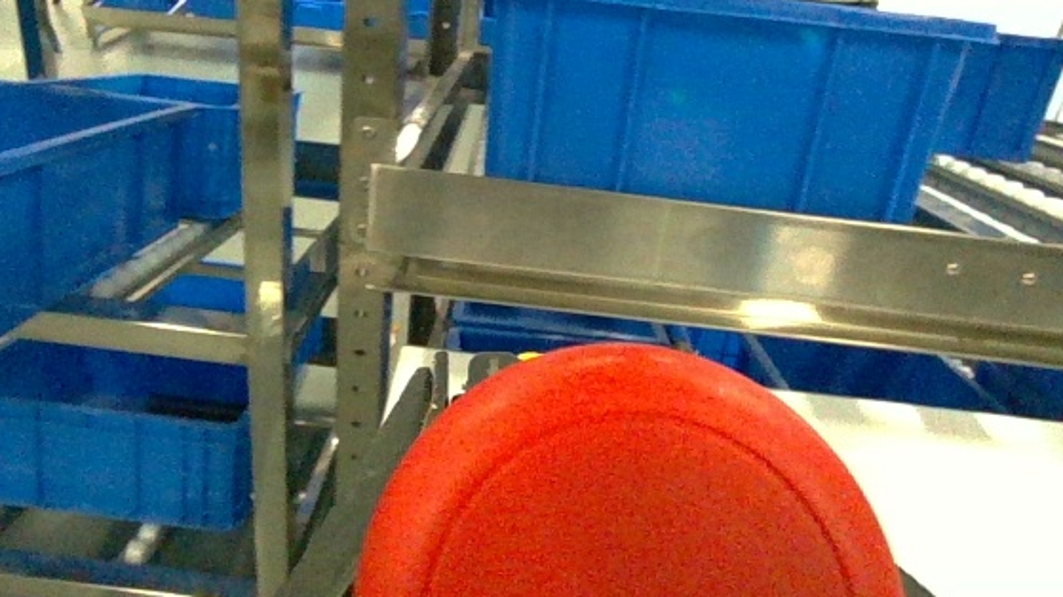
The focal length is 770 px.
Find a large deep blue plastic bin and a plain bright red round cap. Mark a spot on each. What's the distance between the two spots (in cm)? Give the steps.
Large deep blue plastic bin: pixel (651, 90), depth ≈ 54.6 cm
Plain bright red round cap: pixel (617, 504), depth ≈ 6.3 cm
Offset in the image plane ≈ 16.1 cm
Depth offset = 54.6 - 6.3 = 48.3 cm
Straight-line distance = √(offset in the image plane² + depth offset²) = √(16.1² + 48.3²) = 50.9 cm
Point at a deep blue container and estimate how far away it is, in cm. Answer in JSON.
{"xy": [1006, 84], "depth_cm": 102.4}
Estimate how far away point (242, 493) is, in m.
1.062
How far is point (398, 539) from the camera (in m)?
0.064
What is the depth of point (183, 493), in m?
1.046
